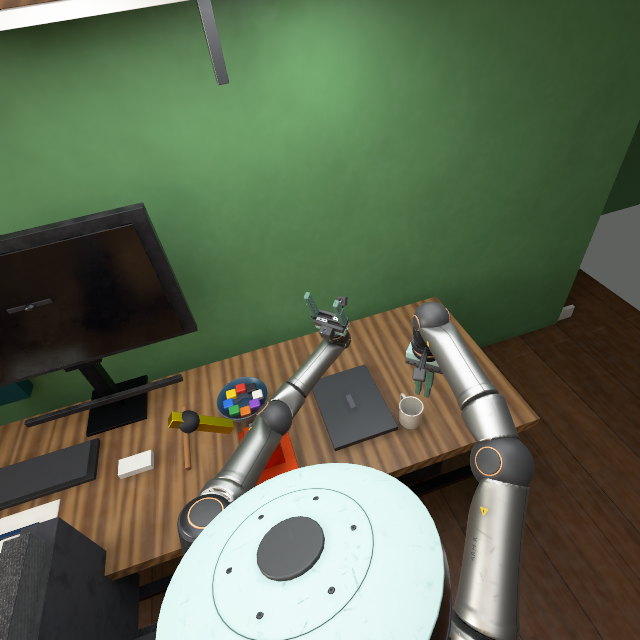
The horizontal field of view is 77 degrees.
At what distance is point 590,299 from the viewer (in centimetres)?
281.3

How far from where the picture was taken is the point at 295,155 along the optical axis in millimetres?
1454

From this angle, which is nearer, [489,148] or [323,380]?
[323,380]

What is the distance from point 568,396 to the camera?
227.6cm

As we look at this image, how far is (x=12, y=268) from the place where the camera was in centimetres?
108.0

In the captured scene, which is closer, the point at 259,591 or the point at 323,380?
the point at 259,591

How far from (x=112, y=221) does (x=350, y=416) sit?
0.962 m

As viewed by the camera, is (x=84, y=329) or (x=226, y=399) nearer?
(x=84, y=329)

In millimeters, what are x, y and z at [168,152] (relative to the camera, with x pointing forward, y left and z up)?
(1323, 498, 551)

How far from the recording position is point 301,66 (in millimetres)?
1280

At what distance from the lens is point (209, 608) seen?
362 mm

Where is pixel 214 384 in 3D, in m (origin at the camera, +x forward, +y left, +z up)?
(1.618, 0.424, -0.259)

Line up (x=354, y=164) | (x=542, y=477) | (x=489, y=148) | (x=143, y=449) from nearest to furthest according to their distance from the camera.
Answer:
(x=143, y=449), (x=354, y=164), (x=489, y=148), (x=542, y=477)

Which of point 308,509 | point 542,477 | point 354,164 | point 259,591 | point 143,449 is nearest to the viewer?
point 259,591

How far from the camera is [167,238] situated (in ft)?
4.950

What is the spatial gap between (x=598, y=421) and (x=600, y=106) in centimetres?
154.2

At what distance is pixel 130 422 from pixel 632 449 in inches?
92.58

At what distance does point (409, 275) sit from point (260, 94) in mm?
1077

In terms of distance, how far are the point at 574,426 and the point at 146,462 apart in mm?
2094

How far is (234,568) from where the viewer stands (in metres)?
0.390

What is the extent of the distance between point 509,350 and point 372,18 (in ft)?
6.628

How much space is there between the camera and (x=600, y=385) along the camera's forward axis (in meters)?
2.306

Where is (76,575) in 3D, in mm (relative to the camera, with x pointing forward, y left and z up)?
(1022, 618, -649)
